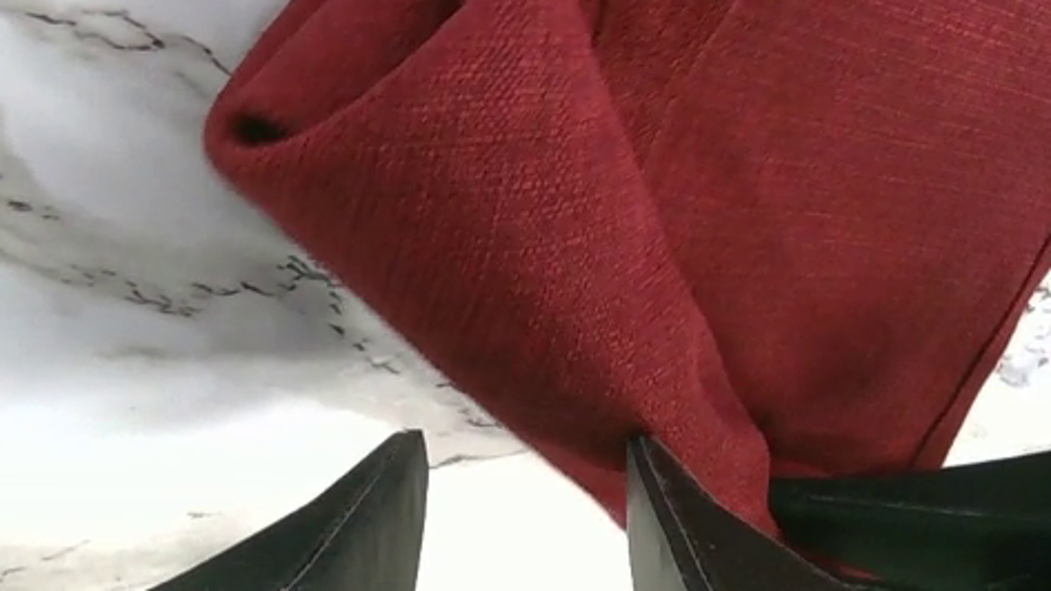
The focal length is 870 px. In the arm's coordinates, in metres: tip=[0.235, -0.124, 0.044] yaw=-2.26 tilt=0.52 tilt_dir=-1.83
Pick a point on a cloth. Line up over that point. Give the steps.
Cloth: at (705, 121)
Spot straight below the gripper: (503, 423)
Gap right in the picture ≈ 0.053 m
Gap up in the picture ≈ 0.038 m
Picture right, in the arm's axes = (cos(yaw), sin(yaw)) = (cos(-2.26), sin(-2.26)) = (-0.636, -0.772)
Picture up, in the arm's axes = (-sin(yaw), cos(yaw)) = (0.772, -0.636)
Move = gap right × picture right + gap up × picture up = 0.053 × (-0.636, -0.772) + 0.038 × (0.772, -0.636) = (-0.004, -0.065) m
New position = tip + move = (0.235, -0.124) + (-0.004, -0.065) = (0.231, -0.189) m
Distance to move = √((-0.004)² + (-0.065)²) = 0.065 m
Lined up before the move (within 0.02 m)? 0.065 ≥ 0.02, so no
